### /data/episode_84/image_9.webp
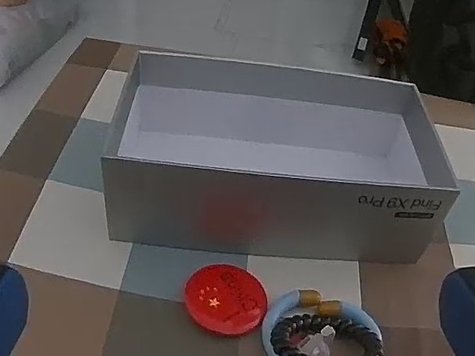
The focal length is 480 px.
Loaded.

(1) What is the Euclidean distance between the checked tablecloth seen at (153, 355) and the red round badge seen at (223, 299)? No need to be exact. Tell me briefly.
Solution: My estimate is 45 mm.
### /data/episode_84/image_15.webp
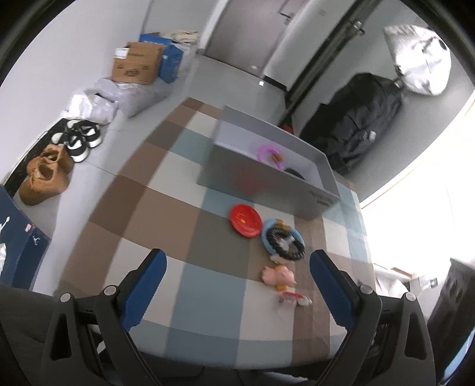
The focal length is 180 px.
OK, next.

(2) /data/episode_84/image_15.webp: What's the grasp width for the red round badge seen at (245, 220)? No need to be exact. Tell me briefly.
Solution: 43 mm or so.
